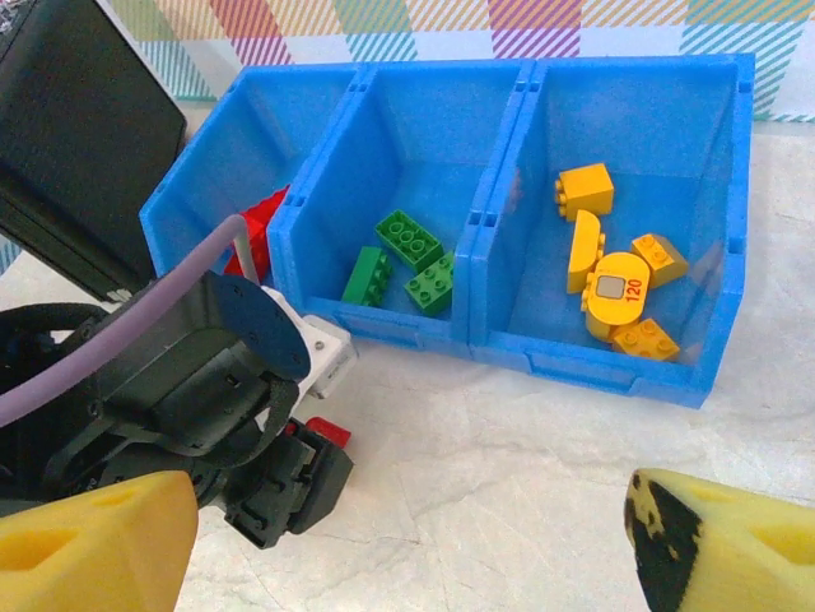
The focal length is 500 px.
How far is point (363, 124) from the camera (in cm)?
44.9
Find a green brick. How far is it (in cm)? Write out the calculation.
Position in the image: (400, 232)
Endpoints: (397, 252), (422, 227)
Apparent size = sqrt((422 - 397)^2 + (252 - 227)^2) = 35 px
True size ≈ 3.4 cm
Depth = focal length * true size / apparent size = 500 * 3.4 / 35 = 48.6 cm
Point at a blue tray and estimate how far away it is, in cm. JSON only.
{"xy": [460, 145], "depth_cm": 48.8}
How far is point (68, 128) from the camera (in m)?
0.461
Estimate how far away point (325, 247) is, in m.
0.424
